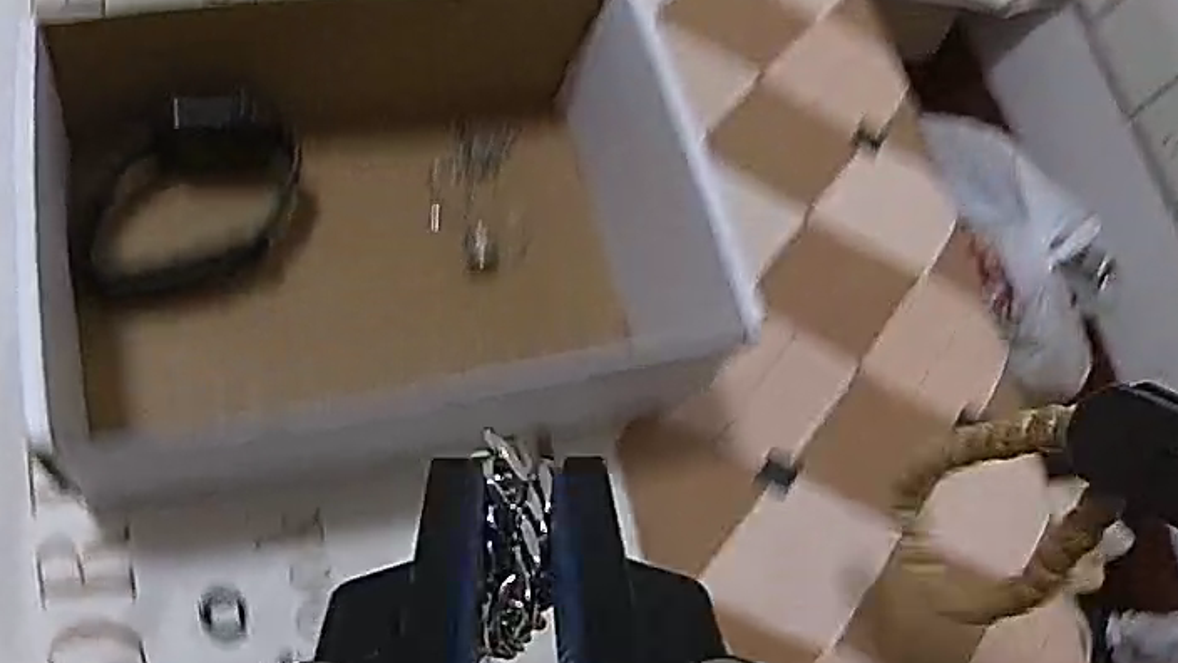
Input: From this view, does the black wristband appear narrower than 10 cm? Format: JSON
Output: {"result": true}
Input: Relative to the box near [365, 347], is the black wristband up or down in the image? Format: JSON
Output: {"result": "up"}
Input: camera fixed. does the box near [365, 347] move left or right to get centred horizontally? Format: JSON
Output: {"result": "right"}
